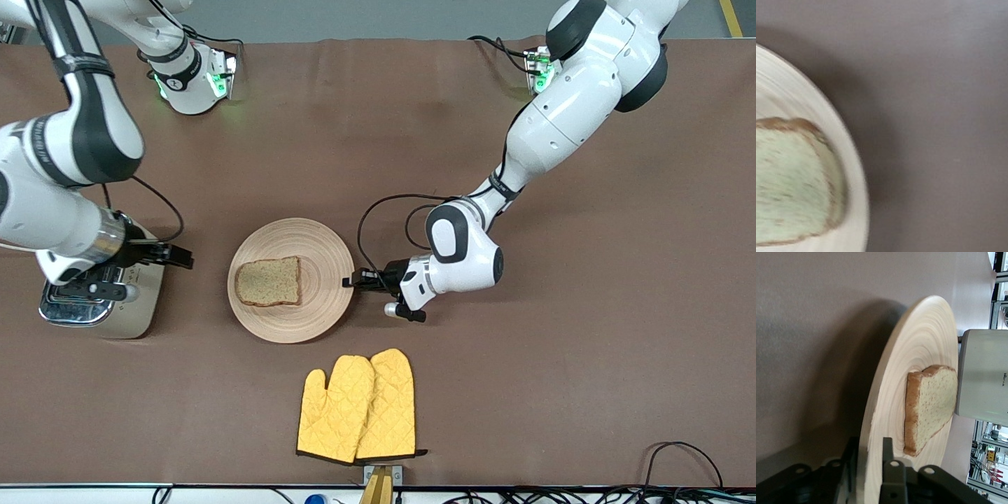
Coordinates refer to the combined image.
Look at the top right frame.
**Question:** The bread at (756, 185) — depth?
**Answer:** 15.0 inches.

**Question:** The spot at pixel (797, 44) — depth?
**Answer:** 14.9 inches.

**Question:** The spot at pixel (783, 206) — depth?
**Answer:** 14.7 inches.

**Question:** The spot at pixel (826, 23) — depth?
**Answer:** 14.6 inches.

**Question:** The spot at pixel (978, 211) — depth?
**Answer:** 15.3 inches.

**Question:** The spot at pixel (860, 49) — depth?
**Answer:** 14.6 inches.

